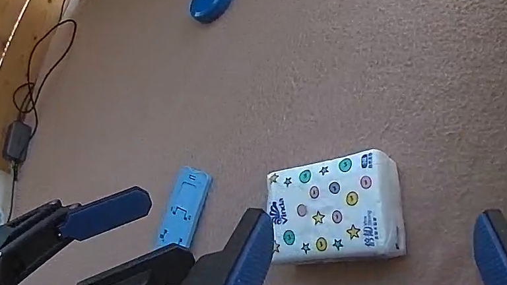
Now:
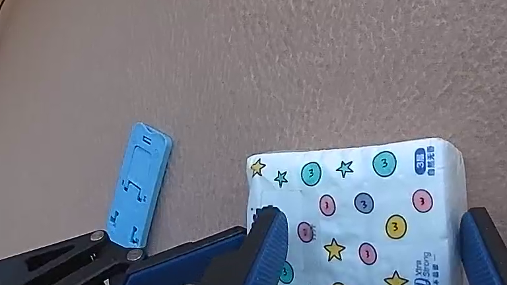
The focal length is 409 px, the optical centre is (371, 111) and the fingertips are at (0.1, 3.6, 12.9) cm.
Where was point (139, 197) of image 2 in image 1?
[185, 217]
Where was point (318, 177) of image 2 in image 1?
[309, 177]
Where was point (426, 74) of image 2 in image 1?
[374, 120]
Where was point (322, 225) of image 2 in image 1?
[311, 204]
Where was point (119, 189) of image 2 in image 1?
[168, 213]
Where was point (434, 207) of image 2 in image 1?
[372, 184]
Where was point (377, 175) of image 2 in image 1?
[341, 171]
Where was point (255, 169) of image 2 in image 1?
[272, 179]
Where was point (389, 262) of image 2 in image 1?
[348, 220]
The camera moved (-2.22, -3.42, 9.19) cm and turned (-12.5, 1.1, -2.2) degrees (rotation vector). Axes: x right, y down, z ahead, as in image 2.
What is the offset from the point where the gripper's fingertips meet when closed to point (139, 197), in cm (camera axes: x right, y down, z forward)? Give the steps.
In image 1: (185, 217)
Lens distortion: large, but it has little effect on this depth
Corrected for the turn = (185, 217) rotated by (12.5, -1.1, 2.2) degrees = (179, 119)
Disparity in y = 119 − 197 = -78 px
Pixels from centre = 119 − 111 = 8 px
Depth = (focal length × move down − pixels from centre × move ahead) / disparity = (409 × (-3.42) − 8 × 9.19) / (-78) = (-1398.78 − 73.52) / (-78) = -1472.3 / (-78) = 18.9 cm
Right of the camera ≈ -12.4 cm
Down from the camera ≈ 4.5 cm
From the fingertips = (right, down, depth) − fingertips = (-12.4, 4.5, 18.9) − (0.1, 3.6, 12.9) = (-12.5, 0.9, 6.0) cm
Between the fingers? no
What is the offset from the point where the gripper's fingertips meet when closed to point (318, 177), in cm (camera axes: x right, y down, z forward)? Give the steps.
In image 1: (309, 177)
Lens distortion: small
Corrected for the turn = (309, 177) rotated by (12.5, -1.1, 2.2) degrees = (301, 85)
Disparity in y = 85 − 177 = -92 px
Pixels from centre = 85 − 111 = -26 px
Depth = (focal length × move down − pixels from centre × move ahead) / disparity = (409 × (-3.42) − (-26) × 9.19) / (-92) = (-1398.78 − (-238.94)) / (-92) = -1159.84 / (-92) = 12.6 cm
Right of the camera = (x − centre x) × depth / focal length = (318 − 371) × 12.6 / 409 = -1.6 cm
Down from the camera = (y − centre y) × depth / focal length = (177 − 111) × 12.6 / 409 = 2.0 cm
From the fingertips = (right, down, depth) − fingertips = (-1.6, 2.0, 12.6) − (0.1, 3.6, 12.9) = (-1.7, -1.6, -0.3) cm
Between the fingers? maybe
